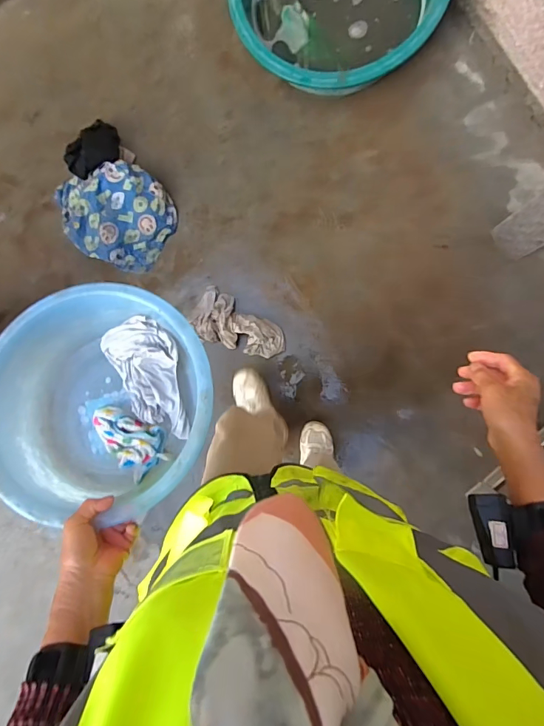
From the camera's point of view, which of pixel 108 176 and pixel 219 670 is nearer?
pixel 219 670

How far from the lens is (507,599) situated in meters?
0.316

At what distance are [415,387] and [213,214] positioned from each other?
0.835m

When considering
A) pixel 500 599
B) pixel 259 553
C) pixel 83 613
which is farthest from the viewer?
pixel 83 613

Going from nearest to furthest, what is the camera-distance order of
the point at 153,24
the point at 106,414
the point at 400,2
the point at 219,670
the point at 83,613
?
the point at 219,670 < the point at 83,613 < the point at 106,414 < the point at 400,2 < the point at 153,24

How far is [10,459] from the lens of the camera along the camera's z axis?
1.841 ft

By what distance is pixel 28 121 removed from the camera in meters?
1.366

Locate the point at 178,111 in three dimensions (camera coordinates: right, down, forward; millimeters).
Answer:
(-310, -835, 1376)

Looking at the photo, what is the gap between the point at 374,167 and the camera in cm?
123.5

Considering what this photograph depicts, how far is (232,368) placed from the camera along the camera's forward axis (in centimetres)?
128.3

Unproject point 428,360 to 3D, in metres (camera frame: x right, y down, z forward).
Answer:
(0.486, -0.008, 1.289)

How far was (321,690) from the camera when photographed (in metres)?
0.148

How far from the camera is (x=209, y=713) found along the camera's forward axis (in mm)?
146

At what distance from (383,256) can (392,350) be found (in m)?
0.288

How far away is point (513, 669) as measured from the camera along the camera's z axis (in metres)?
0.219

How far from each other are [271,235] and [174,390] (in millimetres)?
814

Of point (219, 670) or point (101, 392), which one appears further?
point (101, 392)

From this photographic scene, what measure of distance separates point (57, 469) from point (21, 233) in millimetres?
1149

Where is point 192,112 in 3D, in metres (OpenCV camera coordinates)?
(-0.261, -0.820, 1.359)

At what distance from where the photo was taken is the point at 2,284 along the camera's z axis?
4.560 ft

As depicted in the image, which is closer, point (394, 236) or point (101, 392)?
point (101, 392)

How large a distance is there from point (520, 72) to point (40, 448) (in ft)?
4.878

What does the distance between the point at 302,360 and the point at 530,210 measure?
28.42 inches
